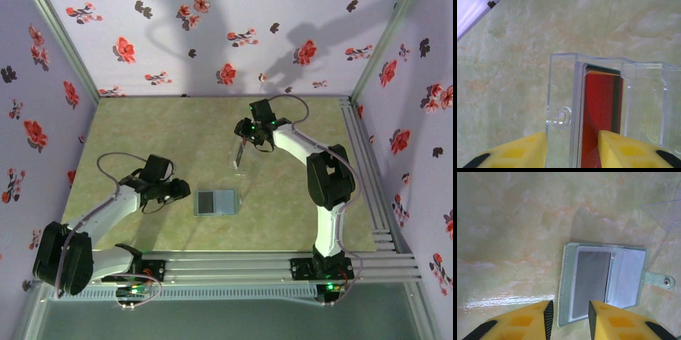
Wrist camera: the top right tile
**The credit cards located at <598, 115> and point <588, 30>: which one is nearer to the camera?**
The credit cards located at <598, 115> sits closer.

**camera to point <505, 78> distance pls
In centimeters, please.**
Somewhere near 30.2 centimeters.

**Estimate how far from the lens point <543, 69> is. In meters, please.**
Maybe 0.239 meters.

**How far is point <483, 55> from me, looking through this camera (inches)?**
The camera is 14.1 inches from point <483, 55>.

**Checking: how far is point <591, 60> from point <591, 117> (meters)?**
That's roughly 0.117 meters.

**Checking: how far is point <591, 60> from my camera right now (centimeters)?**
Looks like 18.8 centimeters.

